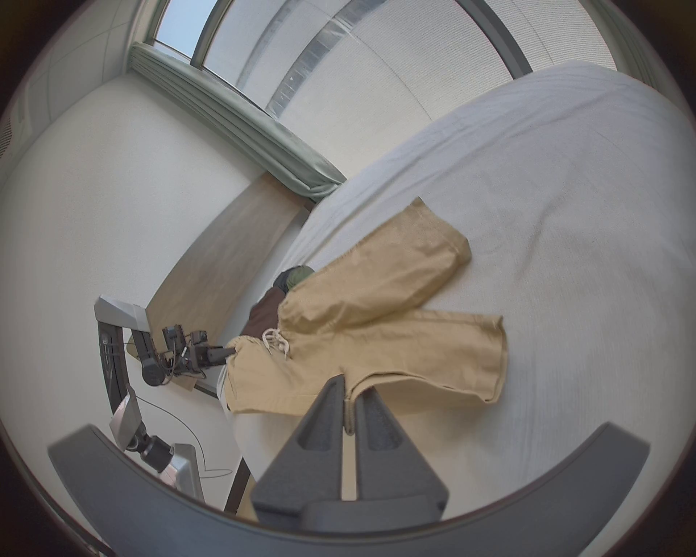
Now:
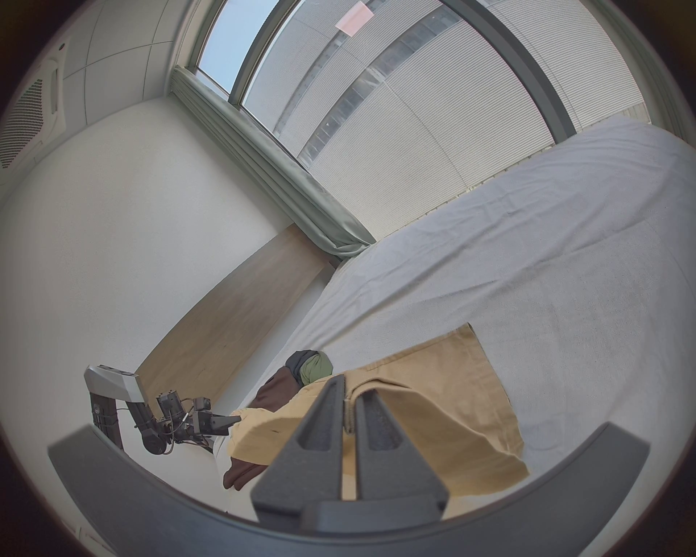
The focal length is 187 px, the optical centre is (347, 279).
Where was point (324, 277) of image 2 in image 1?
[301, 220]
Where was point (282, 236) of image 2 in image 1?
[257, 184]
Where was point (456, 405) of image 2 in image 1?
[412, 245]
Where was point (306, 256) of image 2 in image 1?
[281, 201]
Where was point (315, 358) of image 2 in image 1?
[299, 269]
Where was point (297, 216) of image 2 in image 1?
[268, 163]
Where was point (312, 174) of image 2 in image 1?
[281, 122]
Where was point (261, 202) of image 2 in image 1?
[232, 155]
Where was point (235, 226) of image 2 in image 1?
[209, 180]
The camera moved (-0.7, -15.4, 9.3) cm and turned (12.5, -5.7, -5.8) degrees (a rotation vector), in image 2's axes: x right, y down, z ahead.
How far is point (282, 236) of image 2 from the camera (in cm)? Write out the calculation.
Same point in image 1: (257, 184)
Lens distortion: too large to triangulate
Estimated depth: about 125.0 cm
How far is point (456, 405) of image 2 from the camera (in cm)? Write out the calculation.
Same point in image 1: (412, 245)
Lens distortion: too large to triangulate
Estimated depth: about 20.9 cm
